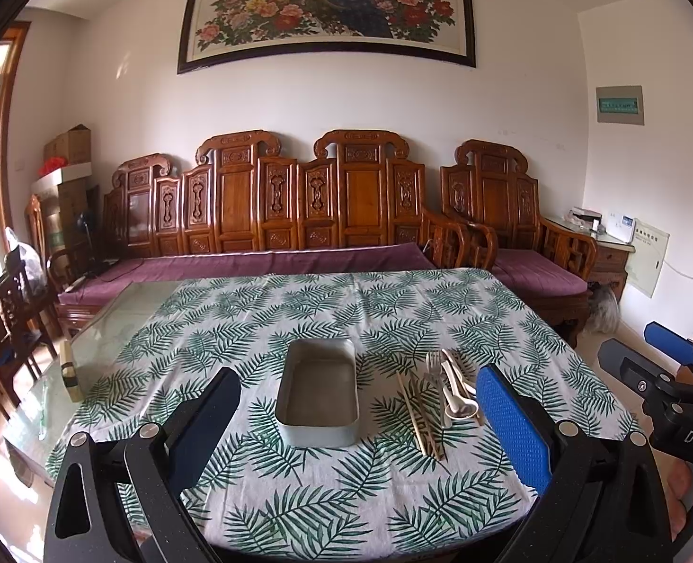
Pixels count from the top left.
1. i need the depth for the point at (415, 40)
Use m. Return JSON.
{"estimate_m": 1.221}
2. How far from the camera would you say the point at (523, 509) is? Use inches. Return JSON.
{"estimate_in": 9.5}
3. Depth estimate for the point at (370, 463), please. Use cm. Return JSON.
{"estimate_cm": 35.0}
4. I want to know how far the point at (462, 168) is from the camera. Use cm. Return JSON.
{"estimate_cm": 150.9}
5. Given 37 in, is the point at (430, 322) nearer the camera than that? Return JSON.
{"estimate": true}
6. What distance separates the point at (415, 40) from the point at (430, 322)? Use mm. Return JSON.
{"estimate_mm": 1596}
